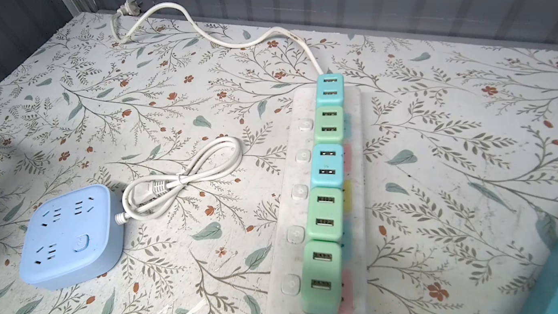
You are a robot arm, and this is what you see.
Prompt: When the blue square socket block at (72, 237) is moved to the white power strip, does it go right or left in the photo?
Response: right

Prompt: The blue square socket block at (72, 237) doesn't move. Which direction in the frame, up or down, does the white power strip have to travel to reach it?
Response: up

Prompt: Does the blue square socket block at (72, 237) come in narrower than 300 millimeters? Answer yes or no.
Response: yes

